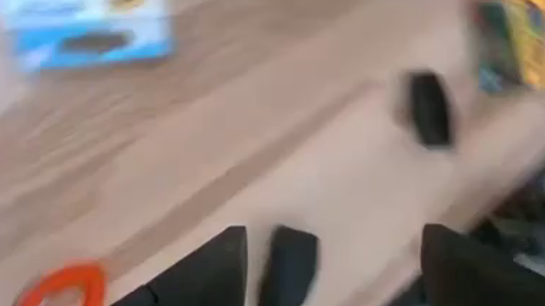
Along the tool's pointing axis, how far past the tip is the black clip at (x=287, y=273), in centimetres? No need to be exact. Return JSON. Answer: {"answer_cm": 14}
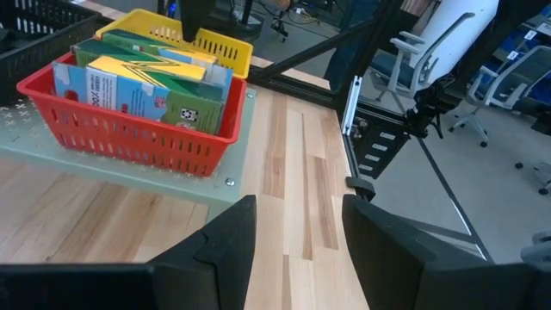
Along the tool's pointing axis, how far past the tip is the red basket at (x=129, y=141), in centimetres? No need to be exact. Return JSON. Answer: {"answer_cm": 12}
